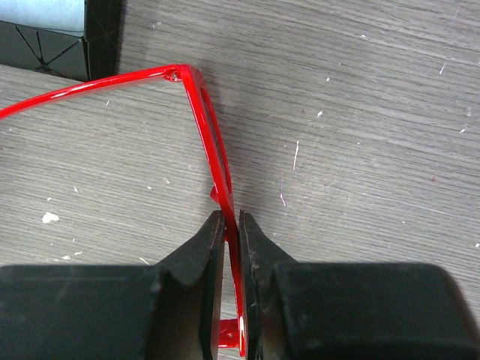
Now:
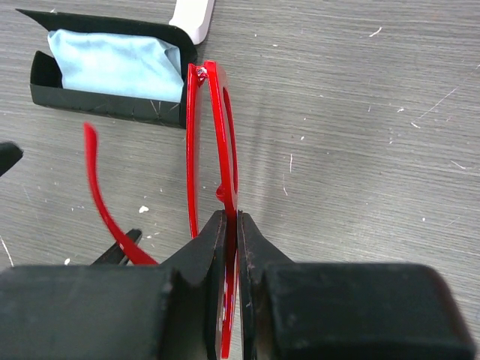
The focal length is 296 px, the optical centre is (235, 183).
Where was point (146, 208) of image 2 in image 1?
[55, 217]
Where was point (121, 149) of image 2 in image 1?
out of view
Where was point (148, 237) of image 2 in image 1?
[65, 258]
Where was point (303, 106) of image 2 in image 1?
[327, 54]
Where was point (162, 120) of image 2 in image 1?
[51, 73]
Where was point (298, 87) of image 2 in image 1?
[323, 15]
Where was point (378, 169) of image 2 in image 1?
[431, 172]
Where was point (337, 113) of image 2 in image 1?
[386, 74]
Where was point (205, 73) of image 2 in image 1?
moved
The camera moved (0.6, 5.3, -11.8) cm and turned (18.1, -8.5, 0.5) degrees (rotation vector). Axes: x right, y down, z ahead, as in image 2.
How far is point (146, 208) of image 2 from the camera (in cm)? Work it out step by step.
Same point in image 1: (55, 217)
Lens distortion: small
With the camera's turn undone = (55, 217) rotated by (-18.1, 8.5, -0.5) degrees = (99, 314)
Shift in y = 314 - 208 = 106 px
Pixels from centre = 314 - 183 = 131 px
Depth = (focal length · move down - pixels from centre · move ahead) / shift = (296 · 5.3 - 131 · (-11.8)) / 106 = (1568.8 - (-1545.8)) / 106 = 3114.6 / 106 = 29.4 cm
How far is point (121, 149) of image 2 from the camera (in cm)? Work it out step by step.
Same point in image 1: out of view, so can't triangulate
Estimated depth ≈ 30.2 cm
